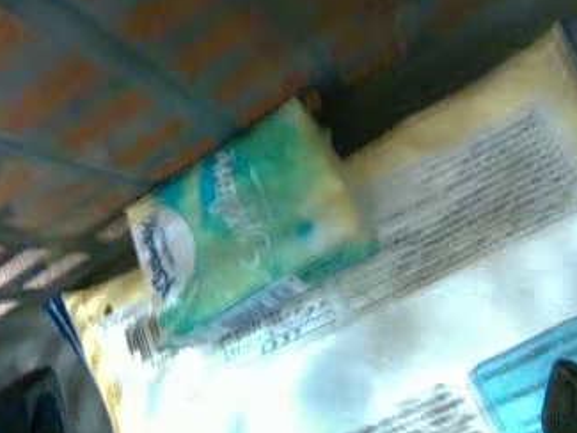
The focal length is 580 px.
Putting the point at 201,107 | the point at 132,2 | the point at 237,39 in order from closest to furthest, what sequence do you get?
the point at 132,2
the point at 237,39
the point at 201,107

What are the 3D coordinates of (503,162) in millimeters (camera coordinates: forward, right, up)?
(183, 69, 17)

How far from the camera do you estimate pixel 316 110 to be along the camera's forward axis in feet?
0.677

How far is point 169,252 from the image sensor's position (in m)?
0.187

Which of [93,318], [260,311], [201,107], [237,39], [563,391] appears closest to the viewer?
[563,391]

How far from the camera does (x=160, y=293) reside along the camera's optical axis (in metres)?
0.184

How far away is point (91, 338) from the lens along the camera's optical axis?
227 millimetres

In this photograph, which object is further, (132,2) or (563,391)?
(132,2)

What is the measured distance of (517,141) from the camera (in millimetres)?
183

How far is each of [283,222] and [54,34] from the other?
86 millimetres

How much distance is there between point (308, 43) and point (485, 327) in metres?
0.102

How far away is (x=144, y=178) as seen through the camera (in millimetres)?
189

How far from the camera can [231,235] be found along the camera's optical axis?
18.0 cm

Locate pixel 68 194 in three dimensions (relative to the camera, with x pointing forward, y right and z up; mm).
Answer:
(173, -65, 7)

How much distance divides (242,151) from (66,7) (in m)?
0.086

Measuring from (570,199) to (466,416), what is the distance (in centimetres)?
7.5

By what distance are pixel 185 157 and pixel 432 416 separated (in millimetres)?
115

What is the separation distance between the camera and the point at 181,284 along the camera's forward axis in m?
0.182

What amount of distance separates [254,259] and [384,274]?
0.044 m

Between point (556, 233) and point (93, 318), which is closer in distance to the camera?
point (556, 233)

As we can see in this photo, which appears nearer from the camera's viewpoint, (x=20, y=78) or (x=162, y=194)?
(x=20, y=78)

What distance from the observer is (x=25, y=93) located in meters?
0.123

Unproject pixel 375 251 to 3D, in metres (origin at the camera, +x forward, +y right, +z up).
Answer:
(0.190, 0.029, -0.011)
